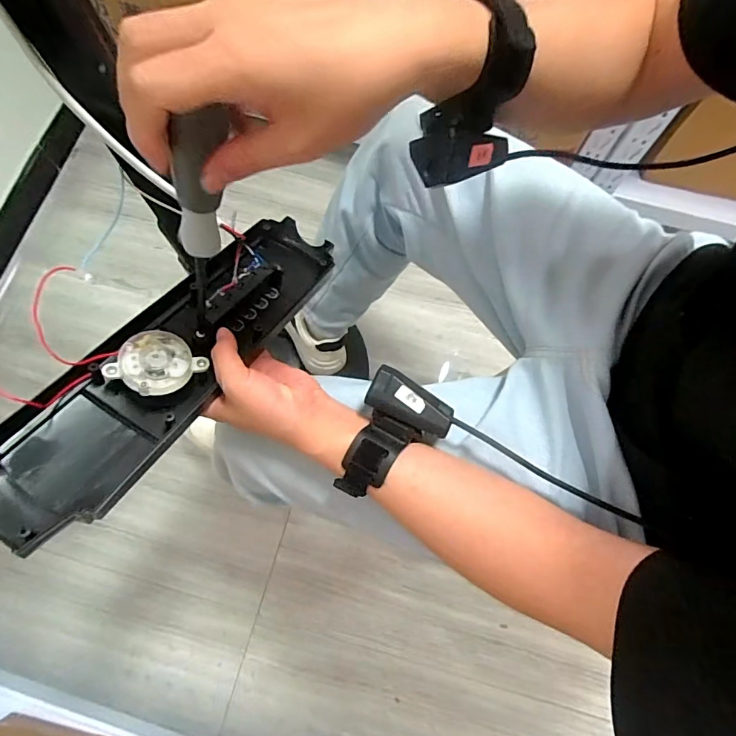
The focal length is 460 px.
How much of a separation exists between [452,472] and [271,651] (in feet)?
2.357

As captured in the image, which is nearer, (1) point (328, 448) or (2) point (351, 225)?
(1) point (328, 448)

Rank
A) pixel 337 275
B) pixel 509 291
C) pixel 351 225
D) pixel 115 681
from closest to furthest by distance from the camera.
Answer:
pixel 509 291
pixel 351 225
pixel 337 275
pixel 115 681

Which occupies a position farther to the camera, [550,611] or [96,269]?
[96,269]

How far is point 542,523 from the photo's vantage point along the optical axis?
0.312 meters

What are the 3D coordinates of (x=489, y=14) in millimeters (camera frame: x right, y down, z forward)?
(65, -187, 256)

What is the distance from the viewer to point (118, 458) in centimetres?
34.6

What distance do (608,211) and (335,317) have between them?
0.470 metres

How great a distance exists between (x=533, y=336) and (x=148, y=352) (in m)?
0.347

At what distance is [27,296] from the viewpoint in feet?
3.656

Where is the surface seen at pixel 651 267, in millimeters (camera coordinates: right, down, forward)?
(268, -94, 438)

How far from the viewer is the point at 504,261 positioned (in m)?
0.480

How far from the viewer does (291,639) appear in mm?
855

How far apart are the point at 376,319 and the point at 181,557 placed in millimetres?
653

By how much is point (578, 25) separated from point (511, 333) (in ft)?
0.887

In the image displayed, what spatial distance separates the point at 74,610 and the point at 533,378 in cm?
97.3

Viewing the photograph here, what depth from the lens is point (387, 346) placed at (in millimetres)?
1049

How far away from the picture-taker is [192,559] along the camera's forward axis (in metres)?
0.921

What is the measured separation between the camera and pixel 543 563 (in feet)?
0.952

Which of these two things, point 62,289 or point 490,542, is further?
point 62,289

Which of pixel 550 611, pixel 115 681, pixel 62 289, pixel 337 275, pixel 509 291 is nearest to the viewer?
pixel 550 611

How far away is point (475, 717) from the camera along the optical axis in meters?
0.818

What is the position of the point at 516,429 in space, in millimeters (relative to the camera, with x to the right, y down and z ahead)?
(132, 56, 405)
